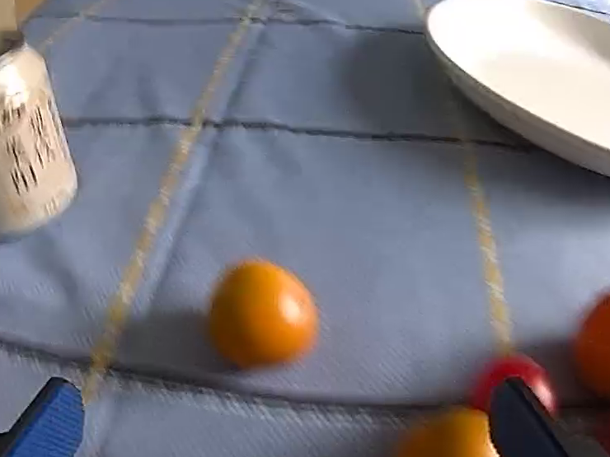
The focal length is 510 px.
Of the small orange fruit at (262,313) and the white drink can at (1,134), the more compact one in real life is the small orange fruit.
The vertical direction in the picture that takes the white drink can at (1,134) to the small orange fruit at (262,313) is down.
Which way the white drink can at (1,134) moves to reach the small orange fruit at (262,313), left or right in the image: right.
